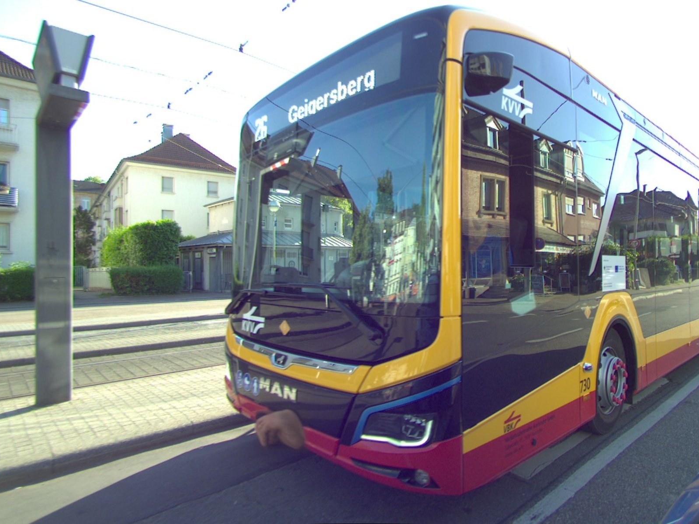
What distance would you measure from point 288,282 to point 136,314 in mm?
12316

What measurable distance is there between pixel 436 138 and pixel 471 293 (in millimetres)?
1206

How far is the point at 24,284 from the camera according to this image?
59.7 ft

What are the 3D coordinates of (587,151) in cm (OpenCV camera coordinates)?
(218, -97, 388)

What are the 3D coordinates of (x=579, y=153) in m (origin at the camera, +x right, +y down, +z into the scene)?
(2.06, -0.94, 3.80)

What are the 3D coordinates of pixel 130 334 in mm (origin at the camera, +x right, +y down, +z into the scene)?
(-4852, 1553, 9854)

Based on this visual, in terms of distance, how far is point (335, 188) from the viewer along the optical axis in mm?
4852

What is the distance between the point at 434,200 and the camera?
7.62ft

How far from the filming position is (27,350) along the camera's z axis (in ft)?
24.5

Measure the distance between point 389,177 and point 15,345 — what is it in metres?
8.23

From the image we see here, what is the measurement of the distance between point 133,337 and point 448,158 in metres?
8.32

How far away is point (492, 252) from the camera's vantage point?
3094 millimetres

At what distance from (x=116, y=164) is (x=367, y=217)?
41811mm

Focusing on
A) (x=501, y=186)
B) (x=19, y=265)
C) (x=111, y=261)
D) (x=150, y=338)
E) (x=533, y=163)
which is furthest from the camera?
(x=111, y=261)

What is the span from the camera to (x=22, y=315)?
1369 centimetres

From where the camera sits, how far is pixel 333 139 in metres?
3.07

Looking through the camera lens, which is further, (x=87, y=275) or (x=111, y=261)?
(x=111, y=261)

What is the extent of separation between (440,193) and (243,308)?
81.6 inches

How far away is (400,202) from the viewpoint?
4.70 m

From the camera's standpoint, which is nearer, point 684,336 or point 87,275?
point 684,336

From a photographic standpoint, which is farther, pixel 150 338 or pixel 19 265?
pixel 19 265

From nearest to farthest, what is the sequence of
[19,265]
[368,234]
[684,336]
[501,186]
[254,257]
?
[368,234], [501,186], [254,257], [684,336], [19,265]

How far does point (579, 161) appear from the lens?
406 centimetres
